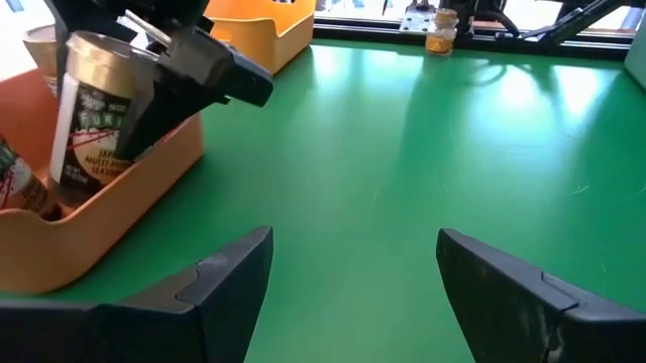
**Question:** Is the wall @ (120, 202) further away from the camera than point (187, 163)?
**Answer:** No

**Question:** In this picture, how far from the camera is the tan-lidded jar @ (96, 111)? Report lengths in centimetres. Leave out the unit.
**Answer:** 19.5

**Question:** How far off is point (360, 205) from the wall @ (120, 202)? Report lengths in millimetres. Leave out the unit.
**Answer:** 169

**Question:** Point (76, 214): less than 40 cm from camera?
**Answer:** Yes

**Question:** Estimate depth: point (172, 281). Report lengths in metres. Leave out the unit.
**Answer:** 0.067

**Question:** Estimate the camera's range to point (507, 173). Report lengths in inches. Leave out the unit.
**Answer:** 11.1

